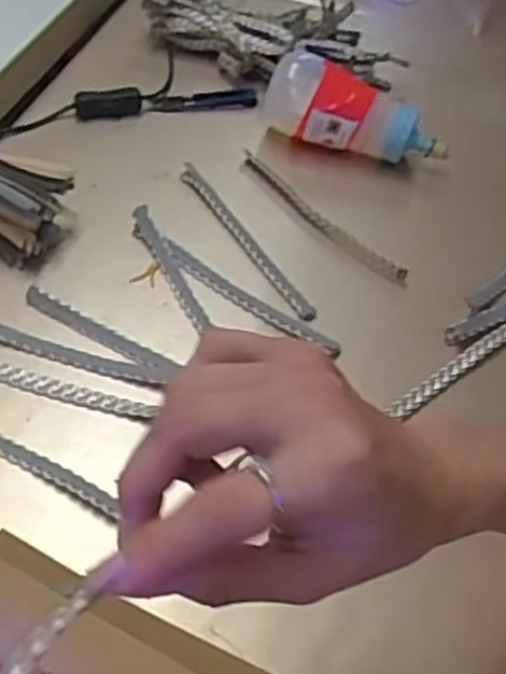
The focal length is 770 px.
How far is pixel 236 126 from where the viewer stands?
72.7 cm

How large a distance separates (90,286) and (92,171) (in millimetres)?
137

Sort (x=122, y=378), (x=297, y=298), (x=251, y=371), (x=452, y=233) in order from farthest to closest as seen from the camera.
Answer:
(x=452, y=233) > (x=297, y=298) > (x=122, y=378) > (x=251, y=371)

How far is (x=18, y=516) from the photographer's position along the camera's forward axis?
1.475ft

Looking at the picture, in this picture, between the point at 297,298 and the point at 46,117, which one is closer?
the point at 297,298

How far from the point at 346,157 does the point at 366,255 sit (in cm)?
13.4

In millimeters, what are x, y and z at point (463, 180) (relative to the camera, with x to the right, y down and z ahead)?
(179, -132, 710)

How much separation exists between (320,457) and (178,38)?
0.66 meters

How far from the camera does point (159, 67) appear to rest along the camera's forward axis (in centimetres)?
82.2

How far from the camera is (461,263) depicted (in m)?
0.62

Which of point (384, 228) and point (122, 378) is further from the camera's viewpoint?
point (384, 228)

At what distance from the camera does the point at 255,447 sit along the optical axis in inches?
9.00

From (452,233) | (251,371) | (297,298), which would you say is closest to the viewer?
(251,371)

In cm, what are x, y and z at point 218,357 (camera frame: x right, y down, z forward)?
(-1.2, 0.7, 25.4)

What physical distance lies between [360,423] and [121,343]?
0.33 metres

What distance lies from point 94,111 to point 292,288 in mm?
269

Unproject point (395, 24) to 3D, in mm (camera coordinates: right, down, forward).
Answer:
(142, -315, 852)

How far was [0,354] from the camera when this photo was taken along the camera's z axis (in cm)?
52.1

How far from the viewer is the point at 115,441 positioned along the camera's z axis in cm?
48.4

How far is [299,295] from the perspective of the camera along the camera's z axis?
23.03 inches

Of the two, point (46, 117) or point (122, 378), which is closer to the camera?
point (122, 378)

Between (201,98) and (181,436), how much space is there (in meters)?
0.58

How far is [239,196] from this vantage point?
66.2cm
